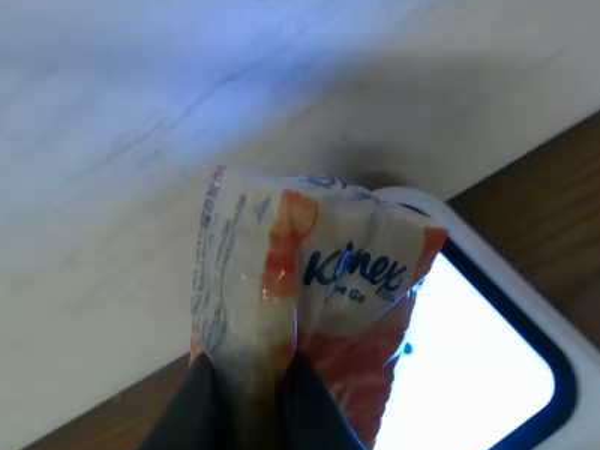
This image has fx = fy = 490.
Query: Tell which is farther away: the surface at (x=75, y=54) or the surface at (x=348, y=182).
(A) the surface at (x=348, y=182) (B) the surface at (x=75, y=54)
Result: (A)
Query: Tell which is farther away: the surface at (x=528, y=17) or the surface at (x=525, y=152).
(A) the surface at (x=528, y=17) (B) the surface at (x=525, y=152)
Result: (B)
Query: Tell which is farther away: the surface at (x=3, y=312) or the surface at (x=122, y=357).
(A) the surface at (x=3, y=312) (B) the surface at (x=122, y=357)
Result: (B)
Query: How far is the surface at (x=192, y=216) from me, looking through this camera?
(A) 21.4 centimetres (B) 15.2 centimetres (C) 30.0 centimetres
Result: (A)
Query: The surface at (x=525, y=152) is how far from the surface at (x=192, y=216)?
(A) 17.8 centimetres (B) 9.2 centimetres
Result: (A)
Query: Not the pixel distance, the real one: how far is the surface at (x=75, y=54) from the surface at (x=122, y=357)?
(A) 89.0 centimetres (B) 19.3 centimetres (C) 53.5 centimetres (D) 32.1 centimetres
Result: (B)
